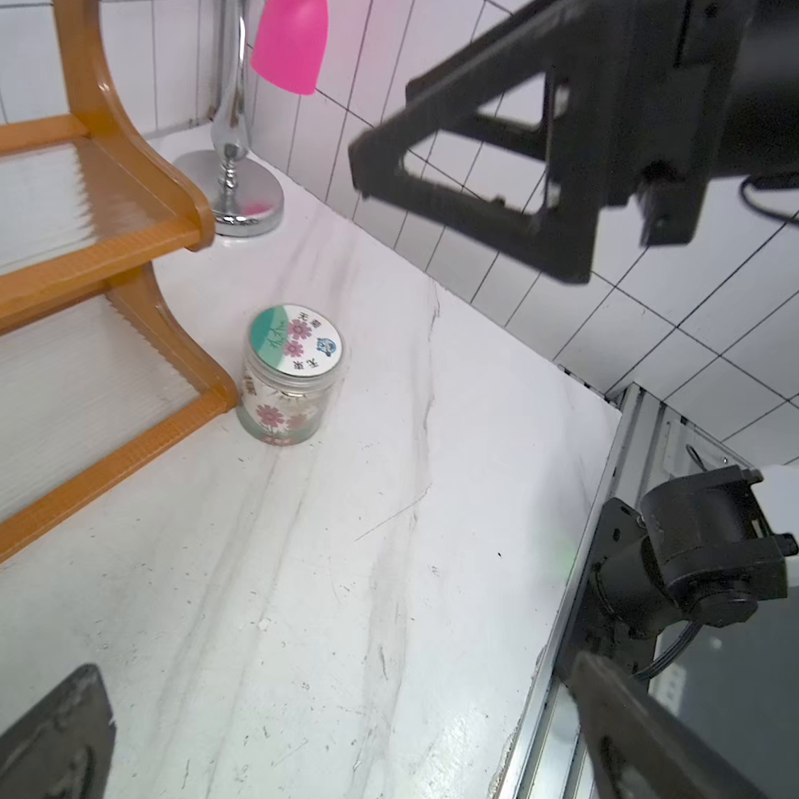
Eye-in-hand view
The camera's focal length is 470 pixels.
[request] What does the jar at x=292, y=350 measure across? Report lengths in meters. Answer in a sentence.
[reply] The width across the jar at x=292, y=350 works out to 0.071 meters.
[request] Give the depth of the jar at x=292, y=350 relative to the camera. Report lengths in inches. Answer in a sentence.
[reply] In this image, the depth of the jar at x=292, y=350 is roughly 14.3 inches.
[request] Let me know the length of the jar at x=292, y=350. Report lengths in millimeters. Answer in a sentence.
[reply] Lengthwise, the jar at x=292, y=350 comes in at around 109 millimeters.
